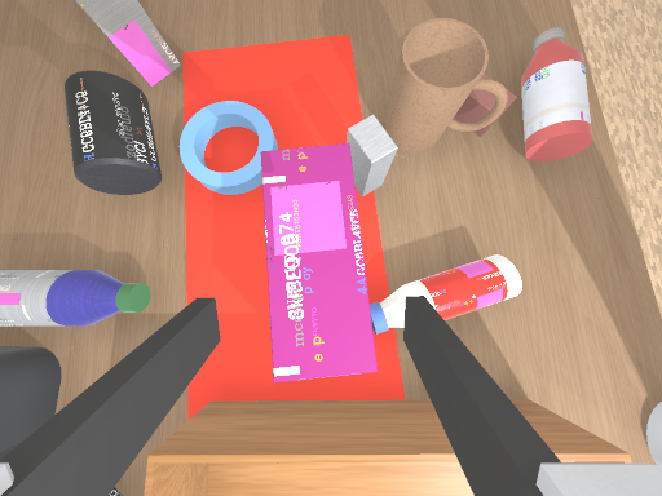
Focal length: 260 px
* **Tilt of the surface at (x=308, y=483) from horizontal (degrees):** 0 deg
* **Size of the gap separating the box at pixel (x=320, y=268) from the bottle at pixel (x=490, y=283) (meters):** 0.005 metres
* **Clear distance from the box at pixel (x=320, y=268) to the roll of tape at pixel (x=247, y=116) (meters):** 0.027 metres
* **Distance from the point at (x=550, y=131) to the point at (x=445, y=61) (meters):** 0.134 metres
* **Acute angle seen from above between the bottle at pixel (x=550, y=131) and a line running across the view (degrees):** 86 deg
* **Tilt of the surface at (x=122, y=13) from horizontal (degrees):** 90 deg
